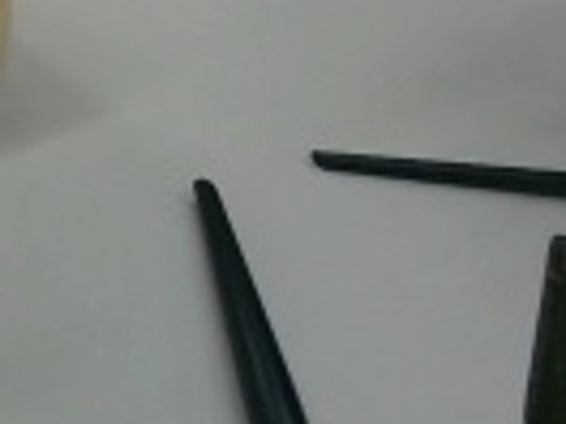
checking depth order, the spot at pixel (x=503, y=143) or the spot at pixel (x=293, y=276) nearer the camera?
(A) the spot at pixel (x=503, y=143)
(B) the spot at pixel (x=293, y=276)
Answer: B
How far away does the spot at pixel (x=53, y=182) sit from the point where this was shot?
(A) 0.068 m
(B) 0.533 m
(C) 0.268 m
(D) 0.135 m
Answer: C
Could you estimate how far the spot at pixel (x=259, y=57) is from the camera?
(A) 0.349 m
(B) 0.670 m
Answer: A
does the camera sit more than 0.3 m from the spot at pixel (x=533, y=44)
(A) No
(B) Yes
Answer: B
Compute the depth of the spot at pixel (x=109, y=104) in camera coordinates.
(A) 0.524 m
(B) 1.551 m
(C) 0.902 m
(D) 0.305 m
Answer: D
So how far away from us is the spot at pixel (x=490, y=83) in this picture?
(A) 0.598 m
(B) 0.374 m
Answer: B
